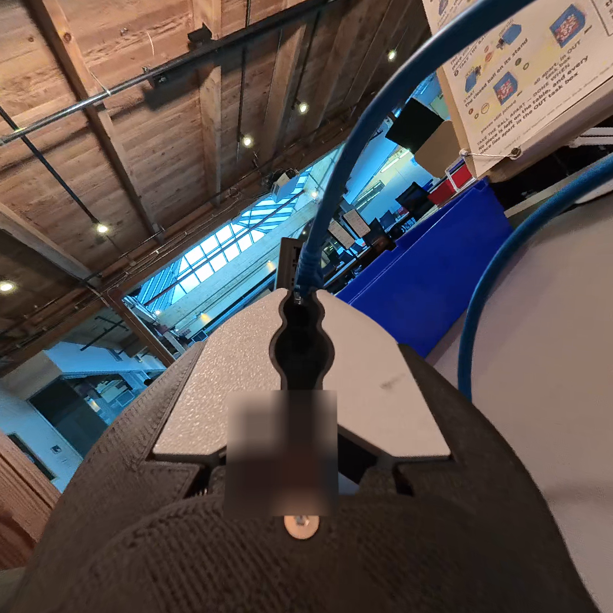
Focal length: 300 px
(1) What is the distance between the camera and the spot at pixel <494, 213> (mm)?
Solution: 395
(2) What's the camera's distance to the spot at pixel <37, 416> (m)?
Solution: 4.408
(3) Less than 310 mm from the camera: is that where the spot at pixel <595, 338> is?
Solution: Yes.
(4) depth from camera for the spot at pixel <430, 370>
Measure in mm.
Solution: 85
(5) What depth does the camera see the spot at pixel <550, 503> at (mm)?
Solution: 132
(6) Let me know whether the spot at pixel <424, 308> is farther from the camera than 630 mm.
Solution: No.
